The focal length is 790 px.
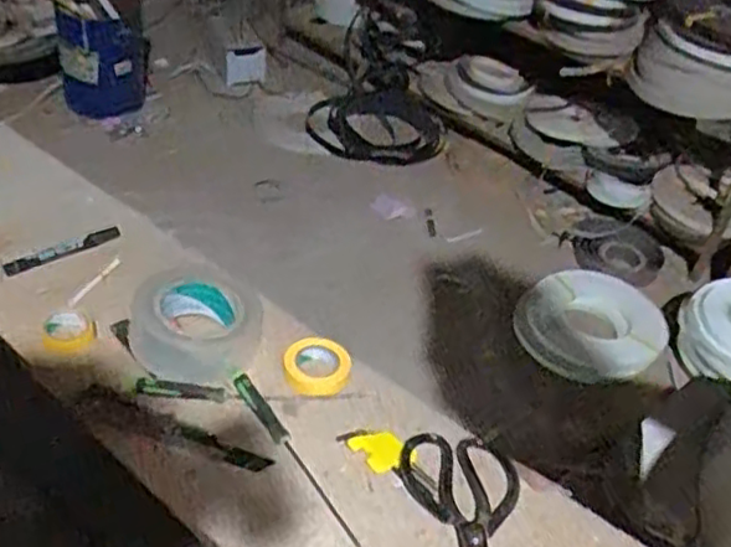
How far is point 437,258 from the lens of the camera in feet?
8.18

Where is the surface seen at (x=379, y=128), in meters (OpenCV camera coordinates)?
(0.048, -0.511, 2.778)

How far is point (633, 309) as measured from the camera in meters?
2.24

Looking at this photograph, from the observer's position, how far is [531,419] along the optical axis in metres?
2.06

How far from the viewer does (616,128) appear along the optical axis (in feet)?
8.59

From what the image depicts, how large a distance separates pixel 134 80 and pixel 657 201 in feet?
5.79

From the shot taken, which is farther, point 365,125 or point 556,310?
point 365,125

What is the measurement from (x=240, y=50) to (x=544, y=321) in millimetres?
1432

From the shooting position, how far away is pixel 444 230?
2.54 metres

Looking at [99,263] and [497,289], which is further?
[497,289]

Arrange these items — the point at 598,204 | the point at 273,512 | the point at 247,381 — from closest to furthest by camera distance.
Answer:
the point at 273,512 → the point at 247,381 → the point at 598,204

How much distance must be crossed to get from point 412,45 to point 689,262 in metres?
1.15

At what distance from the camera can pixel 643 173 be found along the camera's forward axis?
8.354 ft

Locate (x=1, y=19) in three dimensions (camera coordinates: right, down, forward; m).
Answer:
(-1.197, -0.838, 2.608)

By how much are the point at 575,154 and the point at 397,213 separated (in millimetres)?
641

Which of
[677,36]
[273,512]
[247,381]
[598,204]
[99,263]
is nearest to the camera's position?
[273,512]

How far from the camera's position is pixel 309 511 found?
0.67 meters

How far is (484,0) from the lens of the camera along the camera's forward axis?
2469 mm

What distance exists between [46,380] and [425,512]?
1.209 feet

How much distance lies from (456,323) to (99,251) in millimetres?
1578

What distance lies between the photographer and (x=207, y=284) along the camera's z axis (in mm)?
813

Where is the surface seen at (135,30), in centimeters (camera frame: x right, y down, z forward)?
(-73.8, -78.3, 254.4)

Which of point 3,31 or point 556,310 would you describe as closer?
point 556,310
